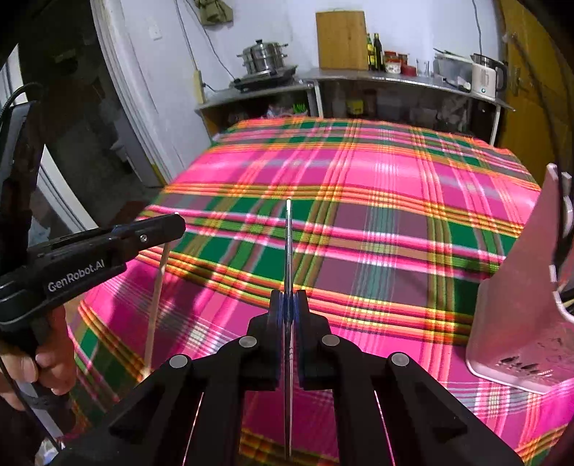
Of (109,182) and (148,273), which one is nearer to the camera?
(148,273)

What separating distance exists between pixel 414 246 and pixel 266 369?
0.19 meters

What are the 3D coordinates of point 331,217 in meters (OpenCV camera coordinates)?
(0.050, -0.018, 0.247)

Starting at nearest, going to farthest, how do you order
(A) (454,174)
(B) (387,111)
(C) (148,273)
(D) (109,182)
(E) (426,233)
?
(E) (426,233) < (C) (148,273) < (A) (454,174) < (B) (387,111) < (D) (109,182)

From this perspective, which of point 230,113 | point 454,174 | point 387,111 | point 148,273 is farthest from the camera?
point 230,113

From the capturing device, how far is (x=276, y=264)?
0.725 feet

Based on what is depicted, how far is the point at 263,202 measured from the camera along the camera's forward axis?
0.29 m

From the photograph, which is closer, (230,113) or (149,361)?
(149,361)

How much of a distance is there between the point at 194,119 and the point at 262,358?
1433mm

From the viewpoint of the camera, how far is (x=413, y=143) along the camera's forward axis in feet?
1.13

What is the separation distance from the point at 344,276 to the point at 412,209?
12.0 centimetres

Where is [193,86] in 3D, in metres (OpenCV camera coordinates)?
(-0.554, -0.885, 1.042)

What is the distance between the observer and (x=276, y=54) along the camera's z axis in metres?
0.97

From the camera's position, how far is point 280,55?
0.99 m

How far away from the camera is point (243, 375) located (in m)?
0.06

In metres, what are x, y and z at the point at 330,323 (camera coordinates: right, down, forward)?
(0.036, 0.074, 0.170)

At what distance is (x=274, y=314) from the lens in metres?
0.10

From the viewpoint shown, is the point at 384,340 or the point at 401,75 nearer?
the point at 384,340

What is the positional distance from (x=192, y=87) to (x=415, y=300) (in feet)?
4.75

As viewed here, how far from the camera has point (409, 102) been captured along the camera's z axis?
1073 mm

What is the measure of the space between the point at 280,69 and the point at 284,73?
0.05m

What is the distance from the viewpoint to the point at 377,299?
0.571 feet

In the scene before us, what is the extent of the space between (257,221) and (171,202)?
185 millimetres
